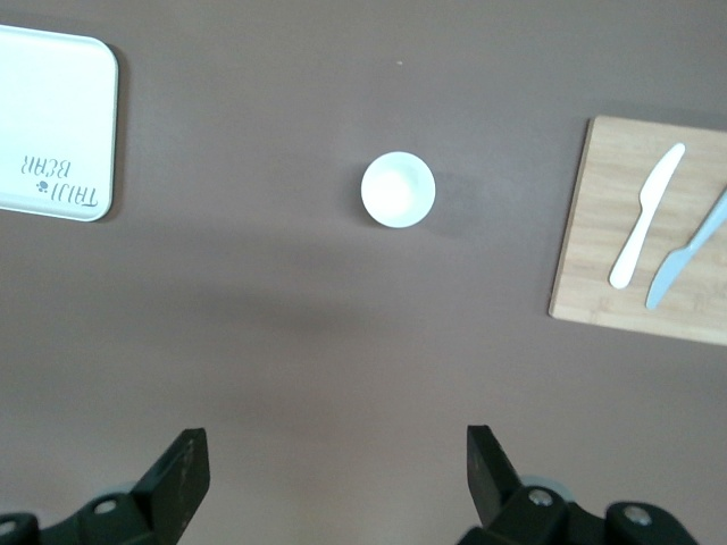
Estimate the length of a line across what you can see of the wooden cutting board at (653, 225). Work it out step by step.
Physical size ≈ 23.8 cm
Endpoints: (637, 330), (669, 125)
Size in pixels = √((669 - 637)² + (330 - 125)²) = 207 px
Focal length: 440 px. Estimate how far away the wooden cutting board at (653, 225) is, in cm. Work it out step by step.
Depth = focal length × physical size / size in pixels = 440 × 23.8 / 207 = 50.6 cm
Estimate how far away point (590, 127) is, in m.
0.50
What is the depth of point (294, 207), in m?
0.54
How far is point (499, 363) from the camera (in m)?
0.56
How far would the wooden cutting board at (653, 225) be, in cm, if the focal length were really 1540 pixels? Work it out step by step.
Depth = focal length × physical size / size in pixels = 1540 × 23.8 / 207 = 177.1 cm
